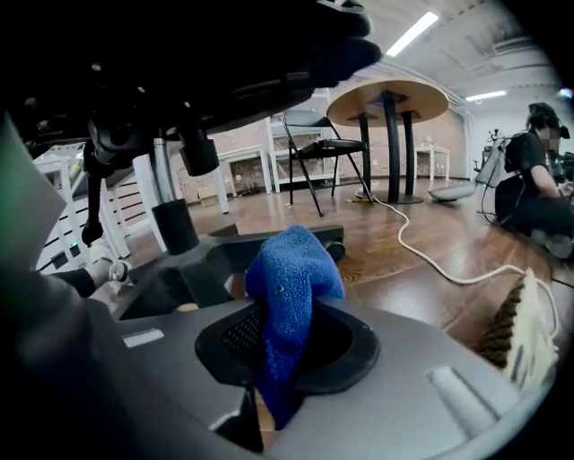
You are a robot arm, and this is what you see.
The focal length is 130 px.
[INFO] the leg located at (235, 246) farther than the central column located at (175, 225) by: 58 mm
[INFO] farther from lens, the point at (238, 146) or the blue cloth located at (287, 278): the point at (238, 146)
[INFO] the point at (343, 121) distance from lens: 1043 mm
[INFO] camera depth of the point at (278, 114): 2067 mm
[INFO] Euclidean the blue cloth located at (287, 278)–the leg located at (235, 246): 141 mm
